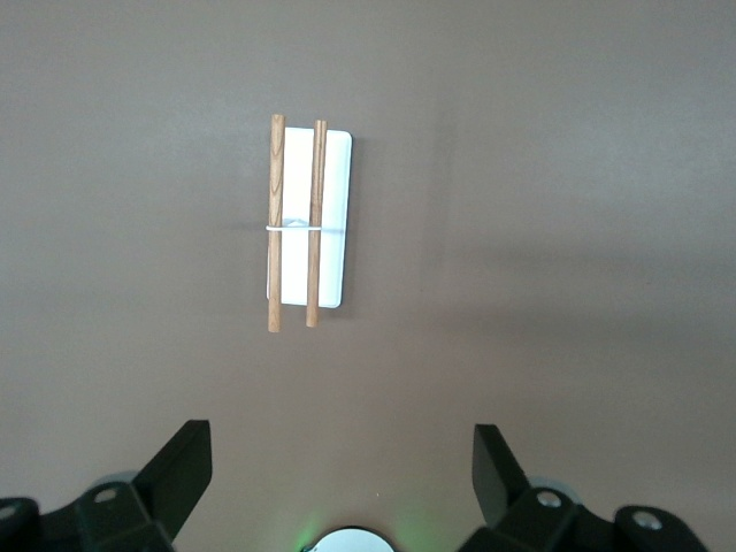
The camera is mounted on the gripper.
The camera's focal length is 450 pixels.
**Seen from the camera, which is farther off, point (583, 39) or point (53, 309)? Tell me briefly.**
Point (53, 309).

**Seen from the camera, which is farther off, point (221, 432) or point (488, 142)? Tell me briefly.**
Point (221, 432).

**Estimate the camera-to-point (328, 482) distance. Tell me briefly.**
It's roughly 69.9 centimetres from the lens.

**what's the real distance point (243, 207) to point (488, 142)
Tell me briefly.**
Straight line: 34.2 centimetres.

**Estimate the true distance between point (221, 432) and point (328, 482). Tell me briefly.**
It's about 18.4 centimetres.

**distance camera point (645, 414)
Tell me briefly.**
The camera is 64.8 centimetres from point (645, 414).

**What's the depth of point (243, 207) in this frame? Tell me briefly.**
61.7 centimetres or so.

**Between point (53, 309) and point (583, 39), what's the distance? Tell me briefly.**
They're about 82.4 centimetres apart.

